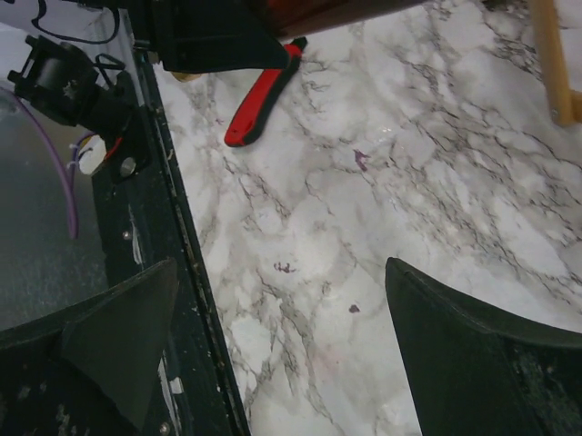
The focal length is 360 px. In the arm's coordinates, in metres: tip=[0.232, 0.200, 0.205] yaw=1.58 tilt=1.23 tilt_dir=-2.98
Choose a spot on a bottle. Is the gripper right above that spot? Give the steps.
Bottle: at (289, 18)
Where the gripper would land: (377, 306)
Gap right in the image ≈ -0.008 m
Gap up in the image ≈ 0.174 m
Image right, in the arm's axes = (cos(yaw), sin(yaw)) = (cos(1.58), sin(1.58)) = (-0.009, 1.000)
Image up, in the arm's axes = (-sin(yaw), cos(yaw)) = (-1.000, -0.009)
Move = gap right × image right + gap up × image up = -0.008 × (-0.009, 1.000) + 0.174 × (-1.000, -0.009) = (-0.174, -0.010) m
Target = tip + move = (0.232, 0.200) + (-0.174, -0.010) = (0.058, 0.190) m
Length of the move = √((-0.174)² + (-0.010)²) = 0.174 m
Lined up (within 0.02 m)? 0.174 ≥ 0.02, so no
